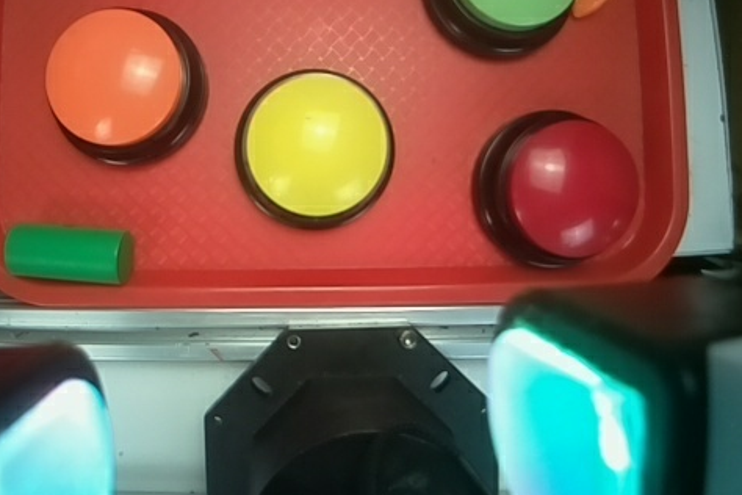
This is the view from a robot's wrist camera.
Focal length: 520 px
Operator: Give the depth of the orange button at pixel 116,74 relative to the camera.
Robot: ~25.5 cm
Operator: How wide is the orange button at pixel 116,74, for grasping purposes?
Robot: ~7.2 cm
